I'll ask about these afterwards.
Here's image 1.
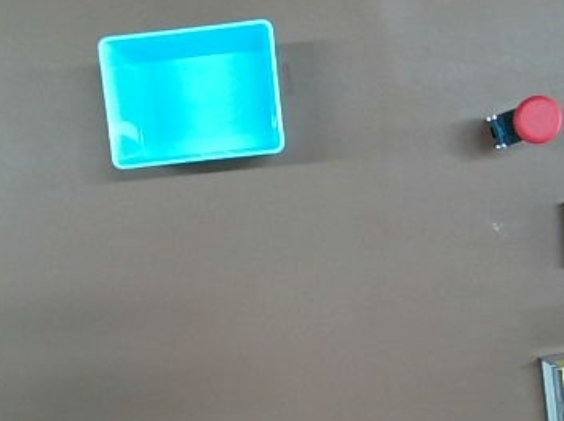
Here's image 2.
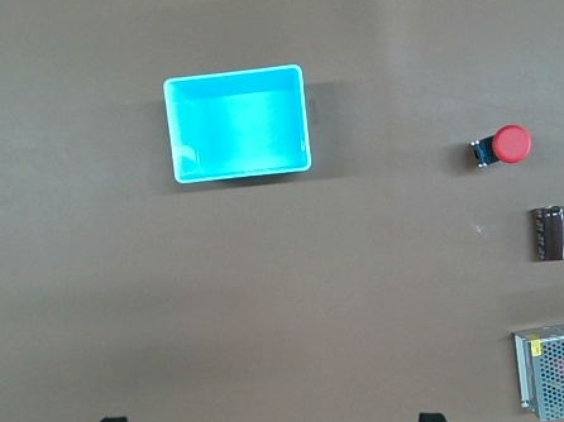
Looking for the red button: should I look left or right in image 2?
Right.
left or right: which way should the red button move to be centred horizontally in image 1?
Left.
